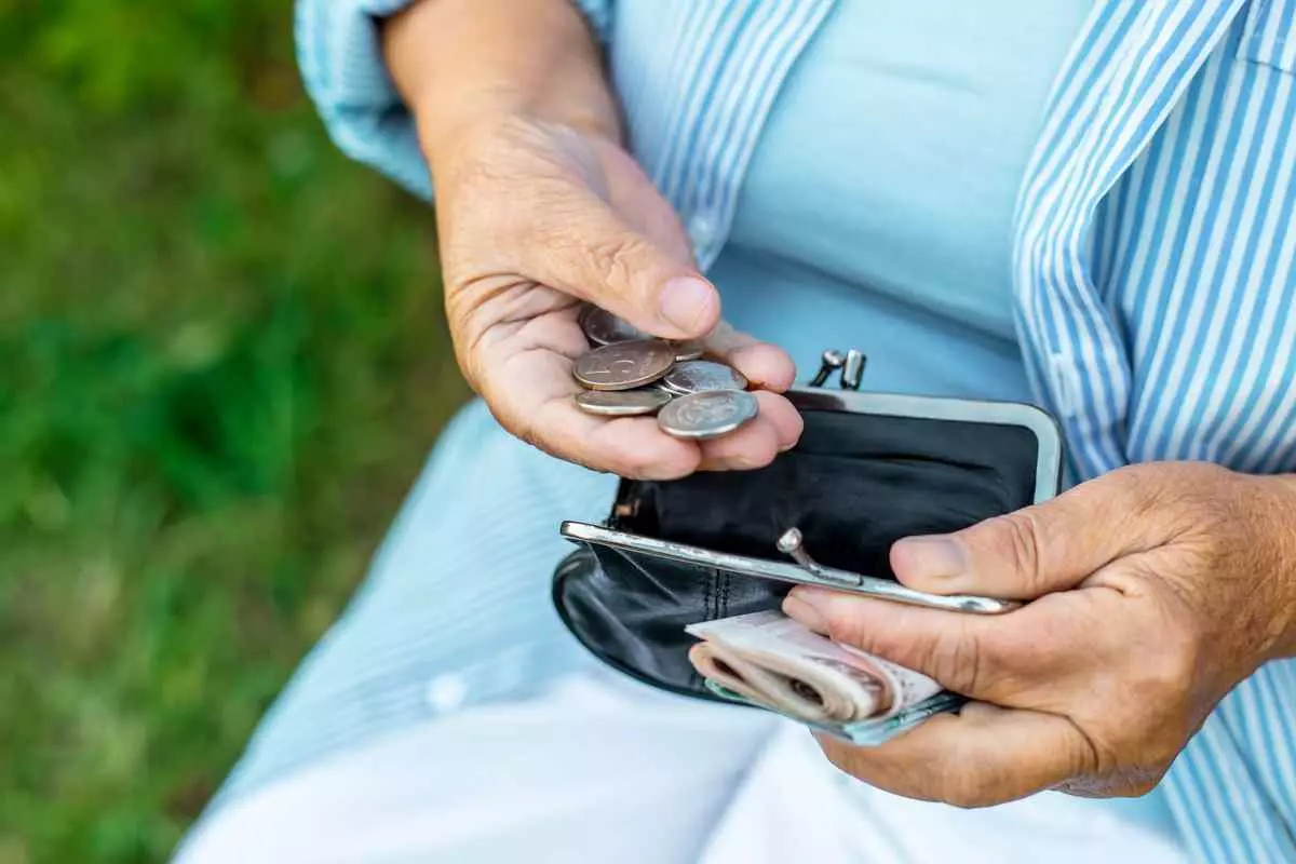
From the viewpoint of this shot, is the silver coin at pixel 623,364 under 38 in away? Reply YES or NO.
YES

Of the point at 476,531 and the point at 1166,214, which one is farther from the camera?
the point at 476,531

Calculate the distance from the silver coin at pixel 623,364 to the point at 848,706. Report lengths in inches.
4.1 in

